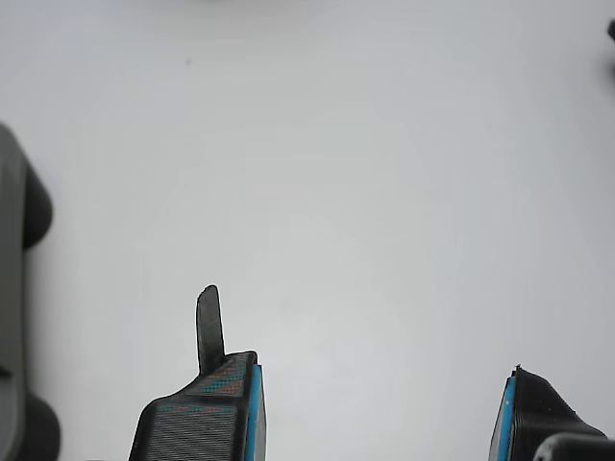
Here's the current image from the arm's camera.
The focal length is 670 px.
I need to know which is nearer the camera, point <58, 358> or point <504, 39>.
point <58, 358>

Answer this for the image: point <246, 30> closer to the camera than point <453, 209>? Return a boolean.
false

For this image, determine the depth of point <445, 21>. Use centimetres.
38.8 cm

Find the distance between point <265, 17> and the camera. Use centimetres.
38.5 cm

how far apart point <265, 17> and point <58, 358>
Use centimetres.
23.5 cm

